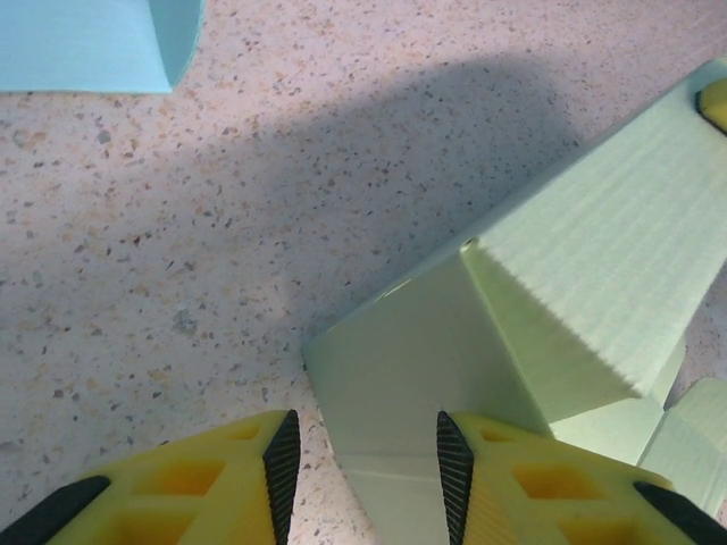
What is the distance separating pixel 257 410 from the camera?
152mm

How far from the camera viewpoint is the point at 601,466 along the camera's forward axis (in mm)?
66

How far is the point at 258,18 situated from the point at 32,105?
0.326ft

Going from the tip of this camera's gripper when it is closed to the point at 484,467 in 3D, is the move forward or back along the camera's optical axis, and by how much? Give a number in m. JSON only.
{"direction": "back", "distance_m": 0.027}

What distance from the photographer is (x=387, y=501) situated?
0.14 meters

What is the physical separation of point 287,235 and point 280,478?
0.364ft

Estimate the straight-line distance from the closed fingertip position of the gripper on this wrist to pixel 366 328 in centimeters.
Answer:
3.2

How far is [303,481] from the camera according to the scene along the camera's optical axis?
0.15 m

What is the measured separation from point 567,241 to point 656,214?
0.093ft

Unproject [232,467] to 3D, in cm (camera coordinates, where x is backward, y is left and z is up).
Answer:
(-6.6, 2.0, -2.9)

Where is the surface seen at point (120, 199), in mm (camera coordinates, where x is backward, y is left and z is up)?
(-150, 83, 25)

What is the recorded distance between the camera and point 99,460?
128 millimetres

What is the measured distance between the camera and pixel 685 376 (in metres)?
0.27

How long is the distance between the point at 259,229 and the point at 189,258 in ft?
0.09

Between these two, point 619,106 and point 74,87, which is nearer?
point 74,87

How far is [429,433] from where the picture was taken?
11.1 cm

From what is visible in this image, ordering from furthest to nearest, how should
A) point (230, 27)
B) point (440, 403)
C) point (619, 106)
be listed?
point (619, 106) → point (230, 27) → point (440, 403)

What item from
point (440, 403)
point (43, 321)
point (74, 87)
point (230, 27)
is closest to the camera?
point (440, 403)

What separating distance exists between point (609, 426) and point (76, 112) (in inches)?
10.59

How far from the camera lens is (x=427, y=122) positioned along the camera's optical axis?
0.23 m

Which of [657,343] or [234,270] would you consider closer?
[657,343]

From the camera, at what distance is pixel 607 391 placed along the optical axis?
0.246ft

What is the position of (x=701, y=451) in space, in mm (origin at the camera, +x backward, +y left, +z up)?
(-243, -188, -100)

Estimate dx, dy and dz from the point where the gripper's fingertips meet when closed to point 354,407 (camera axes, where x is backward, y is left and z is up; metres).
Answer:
(-0.045, 0.004, -0.008)

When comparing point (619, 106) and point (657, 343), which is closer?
point (657, 343)

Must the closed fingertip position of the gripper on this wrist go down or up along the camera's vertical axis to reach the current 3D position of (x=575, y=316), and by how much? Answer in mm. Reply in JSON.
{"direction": "up", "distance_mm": 26}

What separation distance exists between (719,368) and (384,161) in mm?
260
